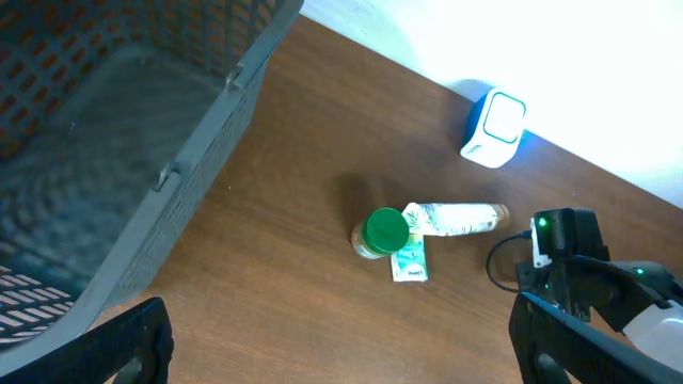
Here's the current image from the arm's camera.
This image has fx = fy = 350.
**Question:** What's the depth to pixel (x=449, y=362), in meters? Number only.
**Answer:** 0.550

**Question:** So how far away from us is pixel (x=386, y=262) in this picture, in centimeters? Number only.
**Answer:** 57.4

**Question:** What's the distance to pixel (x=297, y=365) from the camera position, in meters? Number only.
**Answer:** 0.492

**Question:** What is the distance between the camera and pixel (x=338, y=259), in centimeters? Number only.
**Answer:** 55.6

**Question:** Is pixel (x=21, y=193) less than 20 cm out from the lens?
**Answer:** no

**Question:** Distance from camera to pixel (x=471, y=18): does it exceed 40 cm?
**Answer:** yes

